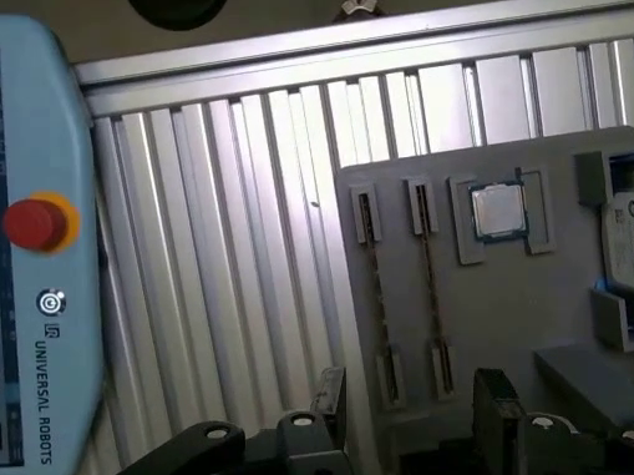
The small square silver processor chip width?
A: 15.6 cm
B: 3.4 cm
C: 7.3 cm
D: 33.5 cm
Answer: B
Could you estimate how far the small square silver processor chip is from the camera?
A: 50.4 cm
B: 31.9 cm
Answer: B
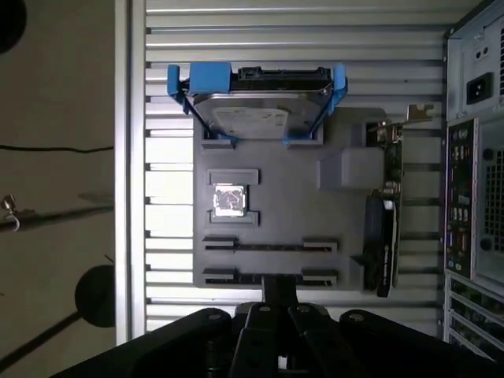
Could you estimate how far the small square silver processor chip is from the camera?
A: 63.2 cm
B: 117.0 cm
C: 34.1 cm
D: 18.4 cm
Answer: C
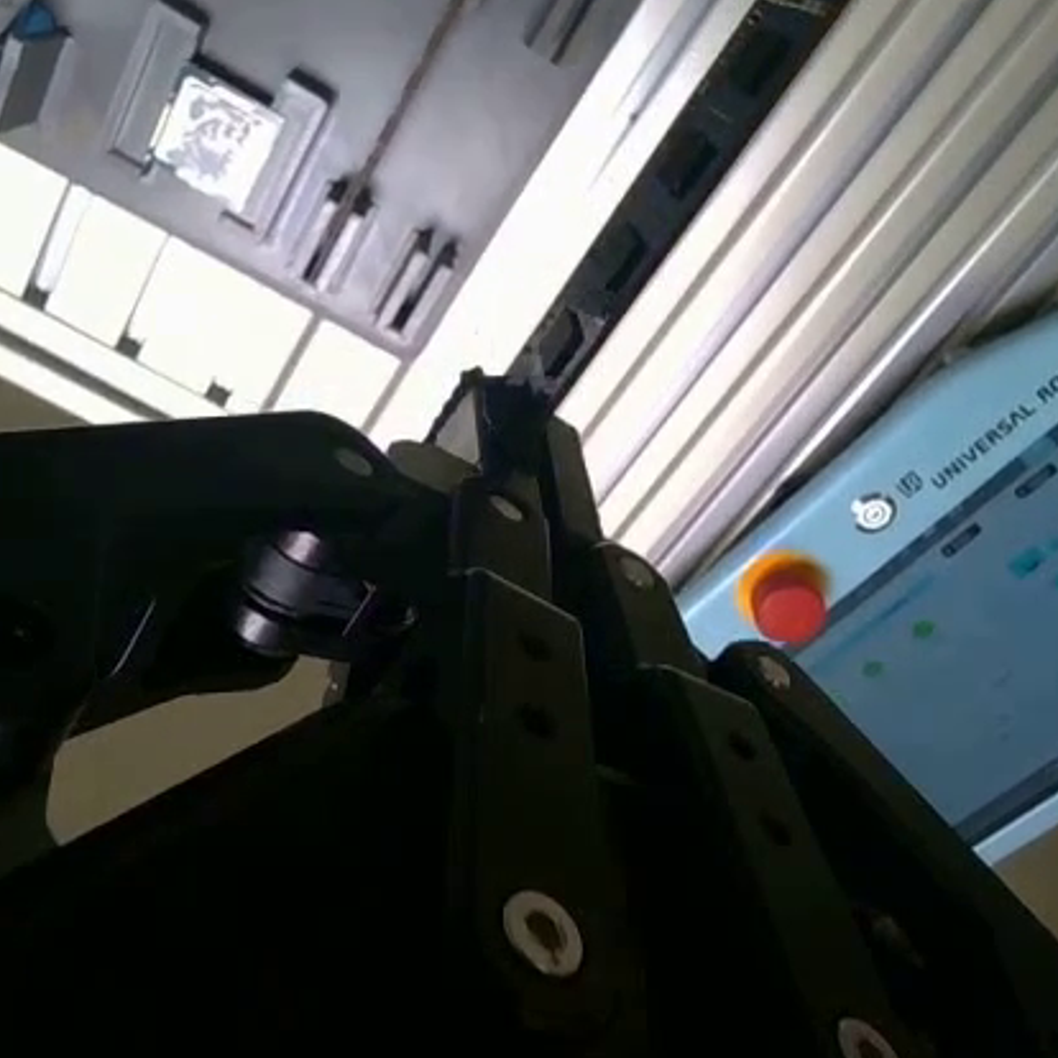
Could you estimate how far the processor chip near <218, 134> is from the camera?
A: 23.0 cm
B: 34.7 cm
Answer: B
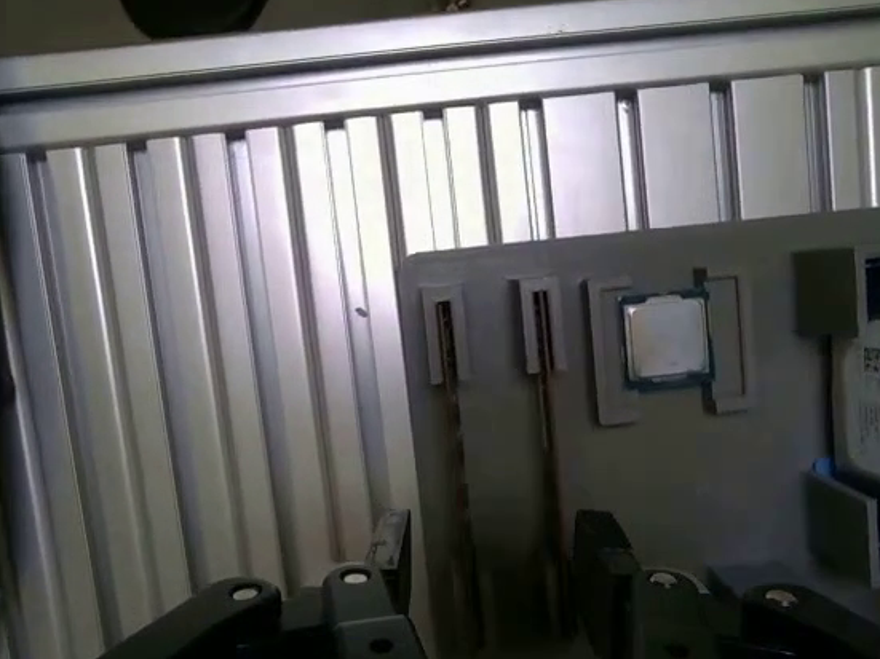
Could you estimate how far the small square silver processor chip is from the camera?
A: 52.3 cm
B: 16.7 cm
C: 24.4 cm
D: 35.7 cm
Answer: C
